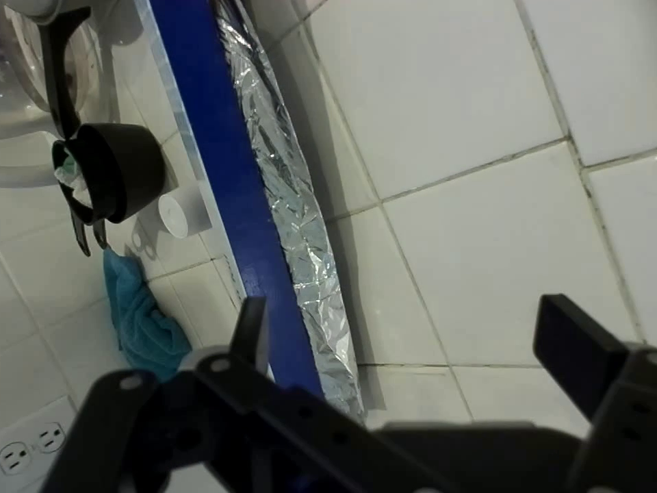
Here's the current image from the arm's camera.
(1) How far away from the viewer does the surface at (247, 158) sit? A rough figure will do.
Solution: approximately 12 inches
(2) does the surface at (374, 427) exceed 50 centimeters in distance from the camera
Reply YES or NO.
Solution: NO
